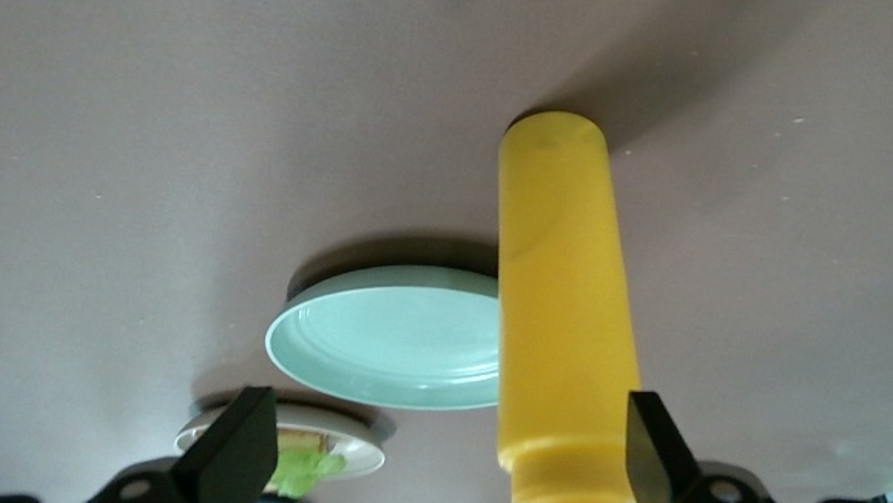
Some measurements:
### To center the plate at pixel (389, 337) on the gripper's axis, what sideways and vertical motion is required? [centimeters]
Move the gripper 6.1 centimeters left and 7.2 centimeters down.

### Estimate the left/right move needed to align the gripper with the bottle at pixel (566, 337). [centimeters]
3.2 centimeters right or so.

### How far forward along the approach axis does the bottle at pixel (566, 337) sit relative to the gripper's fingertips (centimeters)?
2.2 centimeters in the pointing direction.

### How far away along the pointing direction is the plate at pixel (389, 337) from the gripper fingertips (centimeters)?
Roughly 24.0 centimeters ahead of the tips.

